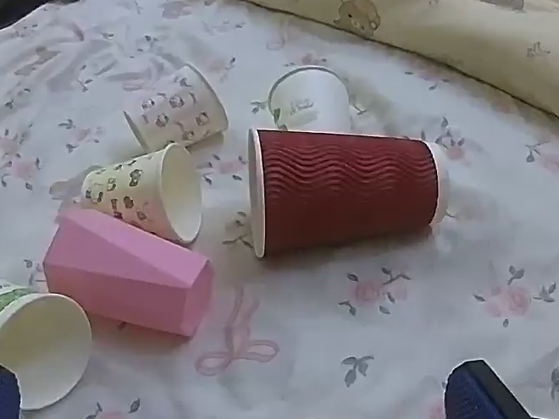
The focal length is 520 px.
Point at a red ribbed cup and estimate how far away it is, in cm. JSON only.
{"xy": [320, 188], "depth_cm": 30.9}
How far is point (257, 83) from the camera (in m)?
0.518
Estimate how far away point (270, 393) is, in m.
0.284
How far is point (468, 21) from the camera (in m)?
0.420
